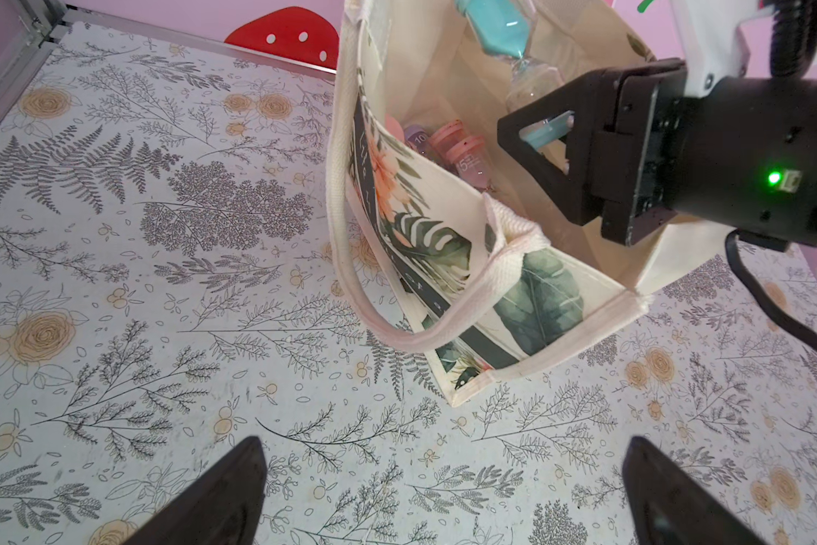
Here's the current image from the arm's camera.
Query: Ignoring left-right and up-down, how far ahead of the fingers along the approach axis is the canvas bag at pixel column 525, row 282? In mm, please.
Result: Approximately 72 millimetres
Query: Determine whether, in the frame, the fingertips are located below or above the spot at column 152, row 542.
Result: Above
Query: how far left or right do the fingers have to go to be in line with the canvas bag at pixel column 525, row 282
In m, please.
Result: Right by 0.033 metres
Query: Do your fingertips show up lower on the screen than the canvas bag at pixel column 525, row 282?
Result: Yes
